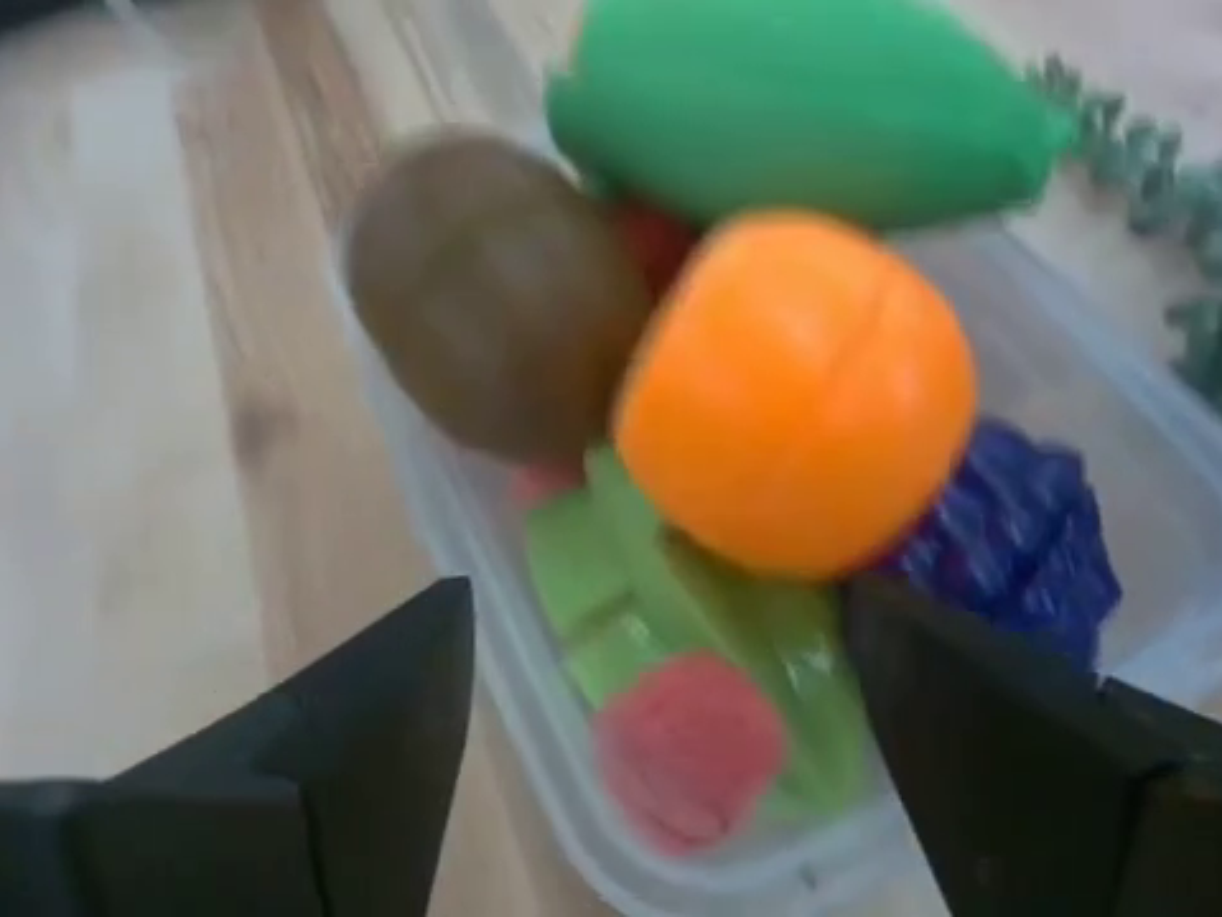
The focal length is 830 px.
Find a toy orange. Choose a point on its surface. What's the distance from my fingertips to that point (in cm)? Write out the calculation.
Where the fingertips would meet: pixel (667, 605), depth: about 10.9 cm
Toy orange: pixel (795, 406), depth: about 10.7 cm
Forward = object depth - fingertip depth = 10.7 - 10.9 = -0.2 cm
Right of the fingertips: about 1.6 cm
Down from the fingertips: about -2.6 cm
Distance = sqrt(forward^2 + right^2 + down^2) = sqrt((-0.2)^2 + 1.6^2 + (-2.6)^2) = 3.1 cm
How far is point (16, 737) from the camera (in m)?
0.200
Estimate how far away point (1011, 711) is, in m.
0.072
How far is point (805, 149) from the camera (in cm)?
13.7
